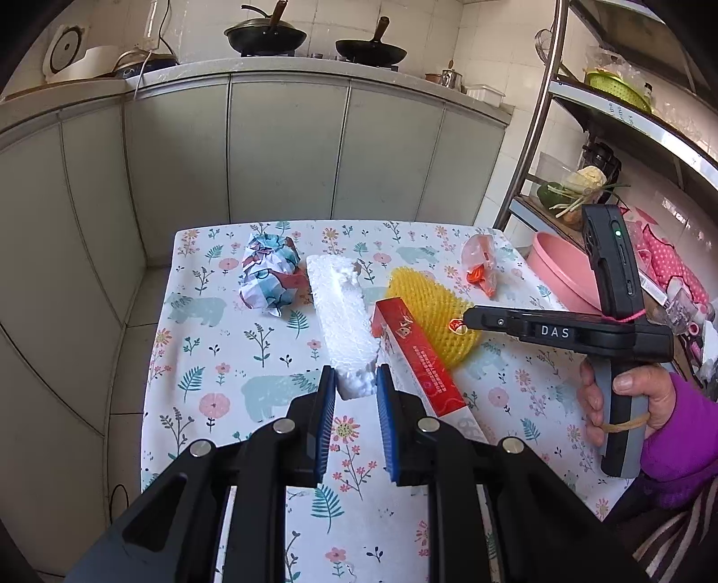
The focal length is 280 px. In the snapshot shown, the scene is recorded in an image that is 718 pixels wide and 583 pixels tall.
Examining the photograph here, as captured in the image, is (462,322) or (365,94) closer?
(462,322)

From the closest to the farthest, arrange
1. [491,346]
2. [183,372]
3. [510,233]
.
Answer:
[183,372] < [491,346] < [510,233]

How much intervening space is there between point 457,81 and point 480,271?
131.3 centimetres

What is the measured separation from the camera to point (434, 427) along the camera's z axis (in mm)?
77

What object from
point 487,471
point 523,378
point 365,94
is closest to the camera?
point 487,471

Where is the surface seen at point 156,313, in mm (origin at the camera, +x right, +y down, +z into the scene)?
(-700, 29, 772)

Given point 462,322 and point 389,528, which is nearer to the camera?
point 389,528

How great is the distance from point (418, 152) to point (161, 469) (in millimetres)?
1179

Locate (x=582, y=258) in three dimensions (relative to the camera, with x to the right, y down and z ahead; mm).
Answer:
(486, -102, 447)

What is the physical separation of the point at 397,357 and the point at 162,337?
0.194 m

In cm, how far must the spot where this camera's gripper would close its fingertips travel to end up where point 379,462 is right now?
7.8

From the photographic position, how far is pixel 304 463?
0.222 feet

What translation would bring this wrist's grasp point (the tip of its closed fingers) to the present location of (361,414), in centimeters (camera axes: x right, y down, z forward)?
(0.2, 4.4, 5.7)

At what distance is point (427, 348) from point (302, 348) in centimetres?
10.0

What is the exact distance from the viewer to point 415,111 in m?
0.845

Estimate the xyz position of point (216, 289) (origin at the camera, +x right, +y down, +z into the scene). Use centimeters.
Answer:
(-14.3, -1.6, 25.3)

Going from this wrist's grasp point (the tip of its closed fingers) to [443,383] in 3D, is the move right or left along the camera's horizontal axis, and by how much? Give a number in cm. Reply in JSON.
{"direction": "right", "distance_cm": 5.6}

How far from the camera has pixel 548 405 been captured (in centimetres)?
21.2

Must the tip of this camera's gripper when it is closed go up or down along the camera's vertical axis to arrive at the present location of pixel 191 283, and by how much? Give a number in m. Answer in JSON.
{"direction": "up", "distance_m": 0.057}

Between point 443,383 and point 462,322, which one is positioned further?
point 462,322

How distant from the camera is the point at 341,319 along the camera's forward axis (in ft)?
0.468

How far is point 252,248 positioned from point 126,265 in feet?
2.789

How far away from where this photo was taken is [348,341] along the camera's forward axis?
134 millimetres

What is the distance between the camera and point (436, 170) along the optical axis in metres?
1.060

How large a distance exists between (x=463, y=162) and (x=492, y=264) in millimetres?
995

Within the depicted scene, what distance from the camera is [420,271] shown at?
33.3cm

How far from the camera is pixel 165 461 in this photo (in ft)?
0.411
